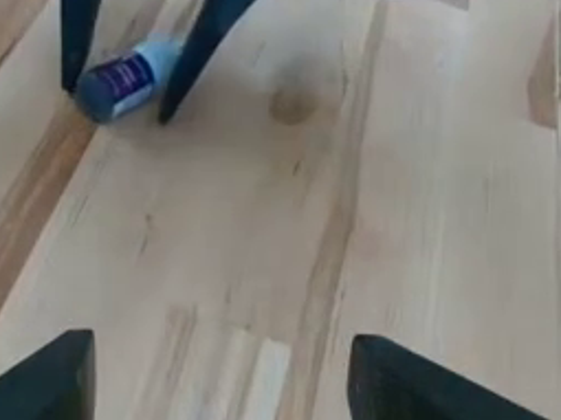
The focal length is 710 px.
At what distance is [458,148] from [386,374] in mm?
229

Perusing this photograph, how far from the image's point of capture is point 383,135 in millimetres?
302

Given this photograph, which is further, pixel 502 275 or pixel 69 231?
pixel 502 275

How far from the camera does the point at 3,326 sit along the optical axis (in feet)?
0.67

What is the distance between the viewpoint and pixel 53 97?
263mm

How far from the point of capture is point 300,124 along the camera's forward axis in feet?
0.96

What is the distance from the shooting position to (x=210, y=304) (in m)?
0.23

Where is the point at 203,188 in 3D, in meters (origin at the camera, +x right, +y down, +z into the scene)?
(-0.029, -0.008, 0.258)

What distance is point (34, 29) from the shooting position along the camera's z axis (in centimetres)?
28.1

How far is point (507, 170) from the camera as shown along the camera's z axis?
12.22 inches

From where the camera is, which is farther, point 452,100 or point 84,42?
point 452,100

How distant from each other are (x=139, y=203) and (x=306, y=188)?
0.212 ft

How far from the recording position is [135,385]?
0.21 metres

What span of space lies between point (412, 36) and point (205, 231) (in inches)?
6.30

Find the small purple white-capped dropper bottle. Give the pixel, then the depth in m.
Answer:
[119,78], 0.256 m

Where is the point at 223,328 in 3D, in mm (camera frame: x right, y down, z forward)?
(-19, 38, 226)

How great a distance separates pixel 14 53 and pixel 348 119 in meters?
0.14
